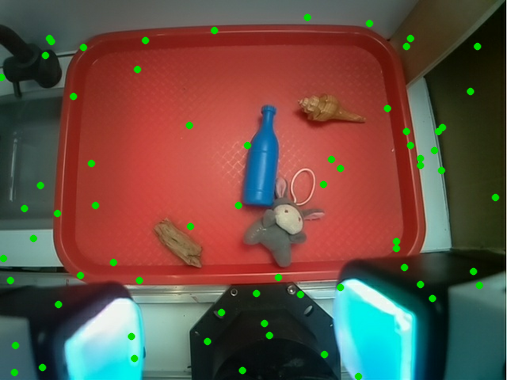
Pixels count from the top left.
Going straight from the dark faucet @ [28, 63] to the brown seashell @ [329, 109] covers 34.4 cm.
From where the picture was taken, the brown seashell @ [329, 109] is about 27.9 cm away.
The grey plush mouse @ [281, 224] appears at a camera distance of 25.2 cm.
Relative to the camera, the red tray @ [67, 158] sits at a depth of 27.9 cm.
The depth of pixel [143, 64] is 30.5 cm.
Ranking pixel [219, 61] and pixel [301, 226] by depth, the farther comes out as pixel [219, 61].
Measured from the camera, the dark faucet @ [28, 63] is 27.2 cm away.
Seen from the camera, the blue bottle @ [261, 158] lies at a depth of 26.8 cm.
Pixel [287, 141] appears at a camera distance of 29.9 cm.
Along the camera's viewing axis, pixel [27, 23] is 26.9 cm out.
